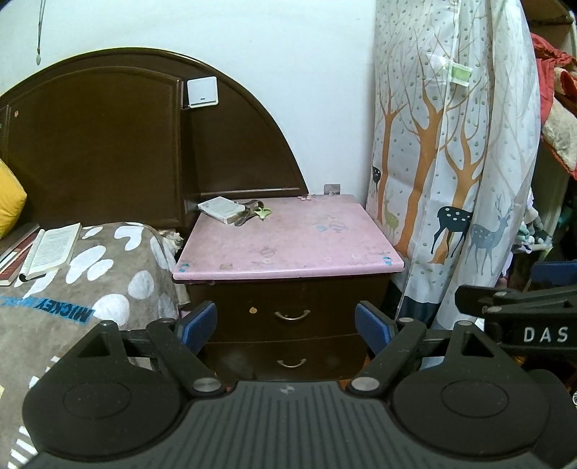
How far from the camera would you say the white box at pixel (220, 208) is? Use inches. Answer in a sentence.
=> It's roughly 28.7 inches from the lens.
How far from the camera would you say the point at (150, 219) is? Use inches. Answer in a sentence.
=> It's roughly 24.9 inches from the lens.
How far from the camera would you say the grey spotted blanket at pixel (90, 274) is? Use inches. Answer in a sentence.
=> It's roughly 17.5 inches from the lens.
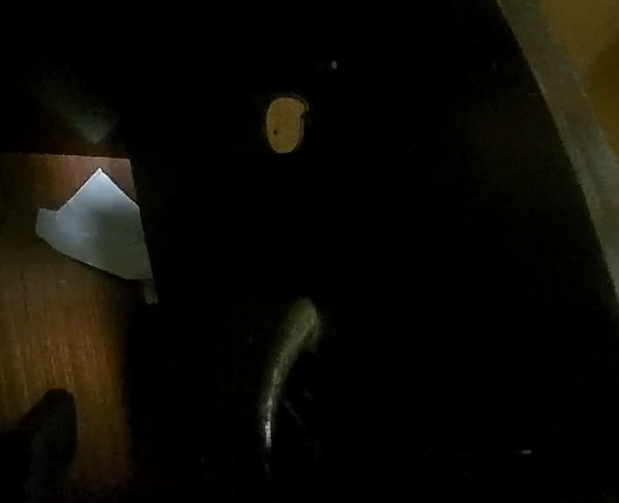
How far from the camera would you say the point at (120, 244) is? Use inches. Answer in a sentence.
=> It's roughly 20.8 inches from the lens.
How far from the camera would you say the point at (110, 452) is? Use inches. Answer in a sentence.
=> It's roughly 18.1 inches from the lens.
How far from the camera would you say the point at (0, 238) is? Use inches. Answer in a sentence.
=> It's roughly 18.1 inches from the lens.
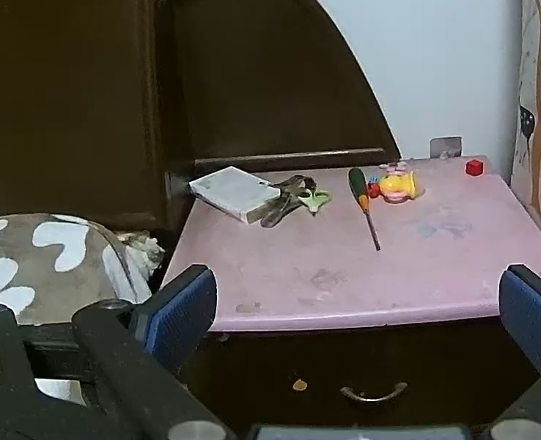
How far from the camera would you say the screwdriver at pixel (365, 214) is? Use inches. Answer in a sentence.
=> It's roughly 29.1 inches from the lens.
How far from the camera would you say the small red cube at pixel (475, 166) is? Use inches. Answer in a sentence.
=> It's roughly 31.8 inches from the lens.
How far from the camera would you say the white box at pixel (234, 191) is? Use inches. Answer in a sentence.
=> It's roughly 31.7 inches from the lens.
